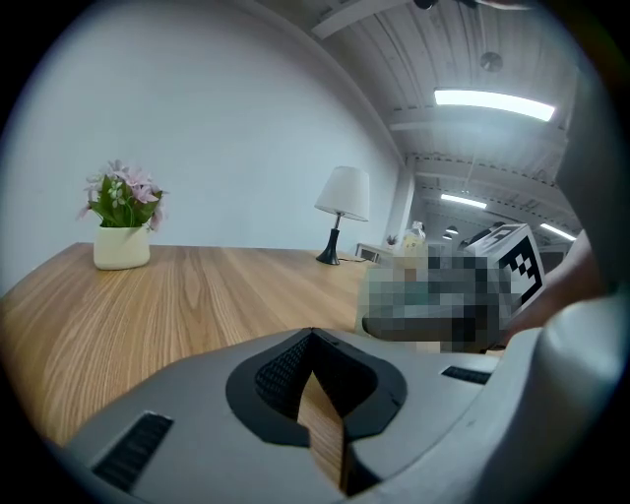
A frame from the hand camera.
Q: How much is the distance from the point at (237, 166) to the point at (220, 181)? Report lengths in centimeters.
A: Just about 15.3 cm.
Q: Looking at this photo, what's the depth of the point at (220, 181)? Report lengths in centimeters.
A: It's about 81.8 cm away.
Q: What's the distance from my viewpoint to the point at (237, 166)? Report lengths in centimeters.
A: That's 86.0 cm.
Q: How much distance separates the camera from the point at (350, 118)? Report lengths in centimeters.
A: Roughly 136.9 cm.
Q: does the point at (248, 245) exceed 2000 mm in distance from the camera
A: no
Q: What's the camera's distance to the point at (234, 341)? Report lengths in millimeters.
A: The depth is 178 mm.
